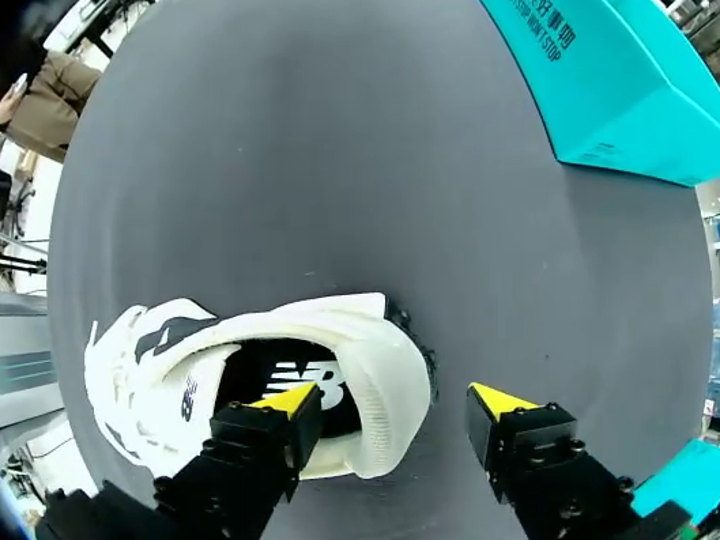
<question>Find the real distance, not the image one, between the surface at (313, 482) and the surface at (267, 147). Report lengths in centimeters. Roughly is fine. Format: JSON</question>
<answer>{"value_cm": 27}</answer>
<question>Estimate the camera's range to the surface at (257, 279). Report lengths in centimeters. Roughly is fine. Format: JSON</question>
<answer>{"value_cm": 20}</answer>
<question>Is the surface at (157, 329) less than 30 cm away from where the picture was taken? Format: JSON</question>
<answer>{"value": true}</answer>
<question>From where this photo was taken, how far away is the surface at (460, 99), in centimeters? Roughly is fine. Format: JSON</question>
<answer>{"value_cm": 21}</answer>
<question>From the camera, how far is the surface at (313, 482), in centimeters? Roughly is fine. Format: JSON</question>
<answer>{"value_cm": 18}</answer>
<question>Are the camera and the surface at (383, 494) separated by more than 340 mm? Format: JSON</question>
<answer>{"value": false}</answer>
